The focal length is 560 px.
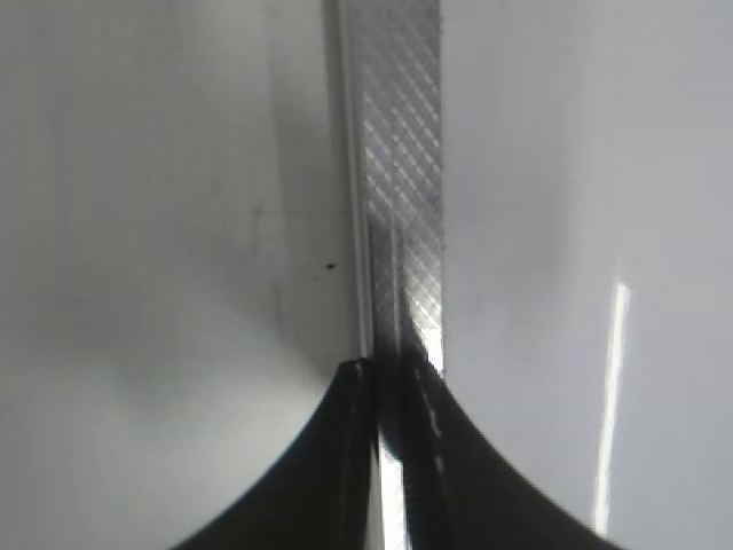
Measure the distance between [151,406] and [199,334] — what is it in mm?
18

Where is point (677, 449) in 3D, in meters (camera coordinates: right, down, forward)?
(0.079, 0.049, 0.145)

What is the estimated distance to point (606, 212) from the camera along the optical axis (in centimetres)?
12.0

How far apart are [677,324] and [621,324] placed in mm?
15

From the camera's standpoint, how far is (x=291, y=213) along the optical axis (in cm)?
10.7

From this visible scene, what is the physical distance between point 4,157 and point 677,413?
0.156 m

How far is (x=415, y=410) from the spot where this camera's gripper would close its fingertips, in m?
0.027

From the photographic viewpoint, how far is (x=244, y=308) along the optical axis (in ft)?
0.365

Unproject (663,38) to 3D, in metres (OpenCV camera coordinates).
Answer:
(0.057, -0.042, 0.110)

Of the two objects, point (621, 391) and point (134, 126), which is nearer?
point (134, 126)

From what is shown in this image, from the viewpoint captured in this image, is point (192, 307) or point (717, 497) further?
point (717, 497)

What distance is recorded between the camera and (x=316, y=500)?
0.071 metres

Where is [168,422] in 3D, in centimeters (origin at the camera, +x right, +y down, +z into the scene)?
(-4.0, 3.4, 11.6)

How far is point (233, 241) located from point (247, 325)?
0.018m

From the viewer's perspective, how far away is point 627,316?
0.129 m

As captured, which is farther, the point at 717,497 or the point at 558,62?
the point at 717,497

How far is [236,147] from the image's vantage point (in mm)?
101

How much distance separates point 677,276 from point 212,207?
0.102 m

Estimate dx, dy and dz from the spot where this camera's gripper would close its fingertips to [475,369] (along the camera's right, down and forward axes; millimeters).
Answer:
(22, -10, 5)

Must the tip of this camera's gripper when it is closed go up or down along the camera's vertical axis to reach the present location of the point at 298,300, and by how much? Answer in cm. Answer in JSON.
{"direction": "up", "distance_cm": 2.6}

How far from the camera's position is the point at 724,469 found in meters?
0.153

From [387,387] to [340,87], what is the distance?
59mm

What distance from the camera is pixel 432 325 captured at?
0.362 feet

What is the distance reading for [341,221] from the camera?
4.31 inches

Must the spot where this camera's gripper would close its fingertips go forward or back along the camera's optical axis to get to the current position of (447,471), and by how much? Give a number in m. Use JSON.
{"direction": "back", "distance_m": 0.042}
